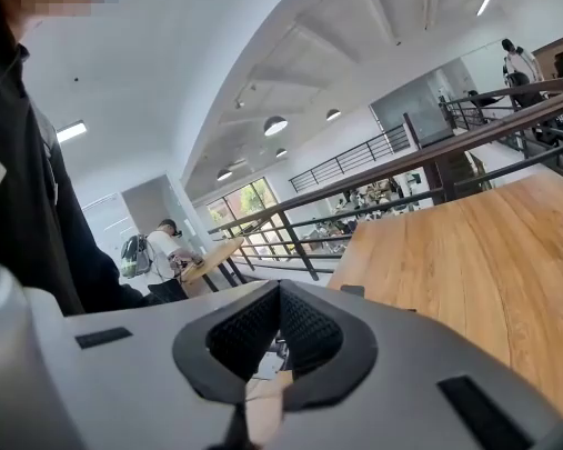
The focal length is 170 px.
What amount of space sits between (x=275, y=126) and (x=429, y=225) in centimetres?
297.9

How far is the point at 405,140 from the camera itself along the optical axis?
4484 mm

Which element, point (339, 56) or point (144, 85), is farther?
point (339, 56)

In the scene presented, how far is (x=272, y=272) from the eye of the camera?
2.231 m

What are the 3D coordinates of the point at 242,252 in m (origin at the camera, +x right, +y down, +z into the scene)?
(-0.614, 0.447, 2.644)

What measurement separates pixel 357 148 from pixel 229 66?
5.934 m

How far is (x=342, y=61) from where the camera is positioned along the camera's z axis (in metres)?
3.423

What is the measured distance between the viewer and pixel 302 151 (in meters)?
7.089

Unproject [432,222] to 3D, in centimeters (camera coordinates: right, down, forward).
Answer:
(60.5, 1.0, 54.5)

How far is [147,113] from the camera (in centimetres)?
213.7

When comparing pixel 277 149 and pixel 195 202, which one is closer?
pixel 195 202

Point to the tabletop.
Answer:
(481, 253)

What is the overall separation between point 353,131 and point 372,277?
6515 mm

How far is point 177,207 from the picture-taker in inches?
114.77

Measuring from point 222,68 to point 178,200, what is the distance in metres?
2.378

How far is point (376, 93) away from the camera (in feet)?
13.379

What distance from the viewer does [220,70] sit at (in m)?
0.988

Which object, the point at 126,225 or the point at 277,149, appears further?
the point at 277,149
